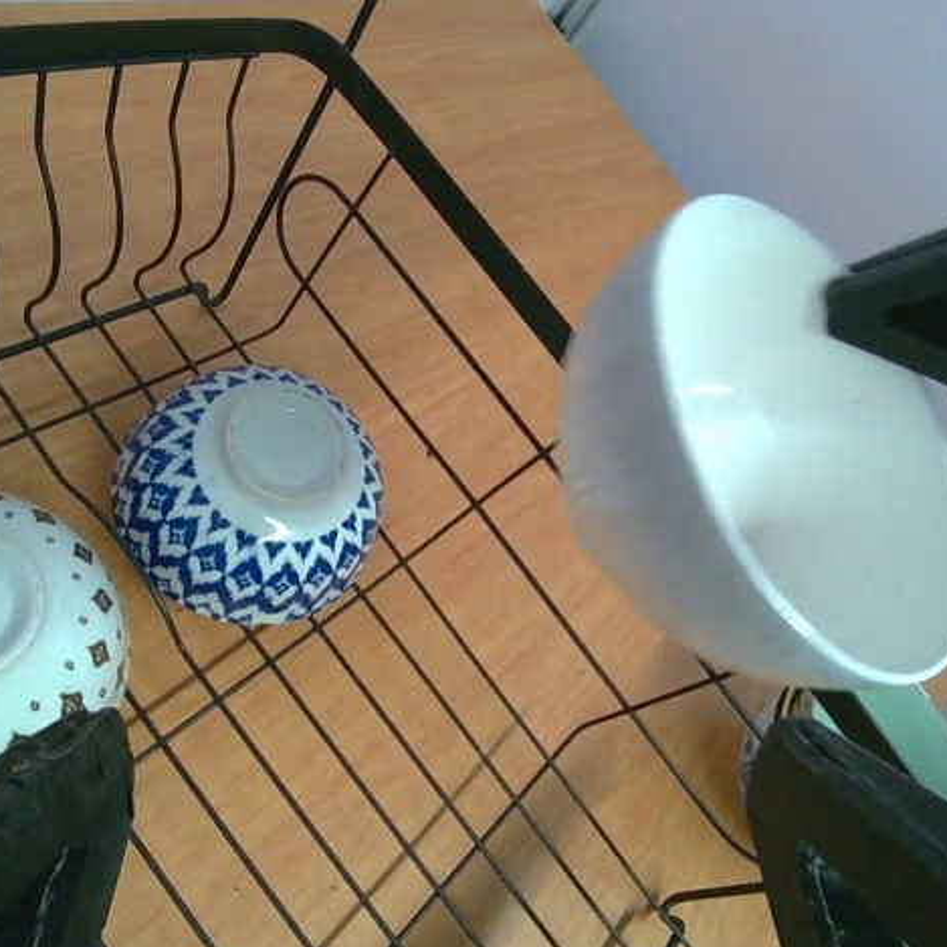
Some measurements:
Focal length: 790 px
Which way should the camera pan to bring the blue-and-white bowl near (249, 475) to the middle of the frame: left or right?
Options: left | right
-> left
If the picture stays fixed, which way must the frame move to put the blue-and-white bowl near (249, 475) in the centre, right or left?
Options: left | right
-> left
